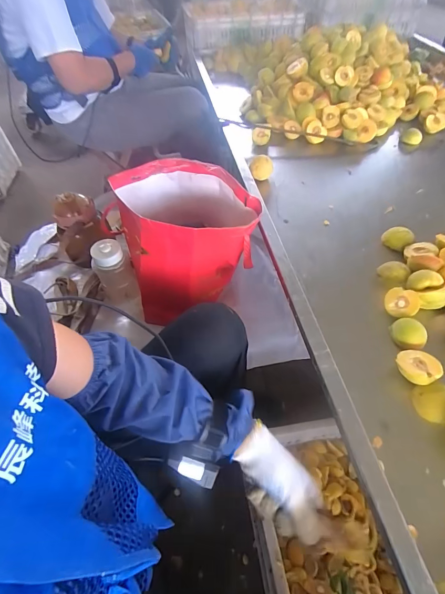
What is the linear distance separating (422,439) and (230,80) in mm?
1366

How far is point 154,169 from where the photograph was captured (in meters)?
0.647

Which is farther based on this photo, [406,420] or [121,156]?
[121,156]

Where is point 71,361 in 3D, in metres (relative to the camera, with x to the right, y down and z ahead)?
(-0.146, 0.062, 0.304)

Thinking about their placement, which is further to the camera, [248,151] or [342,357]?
[248,151]

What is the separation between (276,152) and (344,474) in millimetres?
819

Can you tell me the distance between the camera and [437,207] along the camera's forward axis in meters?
0.794

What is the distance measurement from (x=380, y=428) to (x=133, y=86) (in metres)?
1.166

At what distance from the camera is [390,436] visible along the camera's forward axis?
0.446m

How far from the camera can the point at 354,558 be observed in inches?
20.96

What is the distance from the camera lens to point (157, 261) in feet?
1.930

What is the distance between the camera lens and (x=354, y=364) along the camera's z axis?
1.670ft

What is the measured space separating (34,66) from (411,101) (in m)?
1.146

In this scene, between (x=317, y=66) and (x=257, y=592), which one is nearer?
(x=257, y=592)

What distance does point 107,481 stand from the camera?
279 mm

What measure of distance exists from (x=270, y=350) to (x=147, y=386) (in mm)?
394

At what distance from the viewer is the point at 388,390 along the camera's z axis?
482mm

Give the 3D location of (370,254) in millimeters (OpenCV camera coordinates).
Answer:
(305, -88, 650)

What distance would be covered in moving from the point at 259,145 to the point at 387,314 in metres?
0.645

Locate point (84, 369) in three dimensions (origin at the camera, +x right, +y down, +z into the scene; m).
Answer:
(-0.142, 0.075, 0.325)

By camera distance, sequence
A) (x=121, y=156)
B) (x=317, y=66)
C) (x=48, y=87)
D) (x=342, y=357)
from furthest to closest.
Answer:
(x=121, y=156), (x=317, y=66), (x=48, y=87), (x=342, y=357)

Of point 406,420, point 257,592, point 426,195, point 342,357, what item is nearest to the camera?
point 406,420

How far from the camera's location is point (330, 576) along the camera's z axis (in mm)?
506
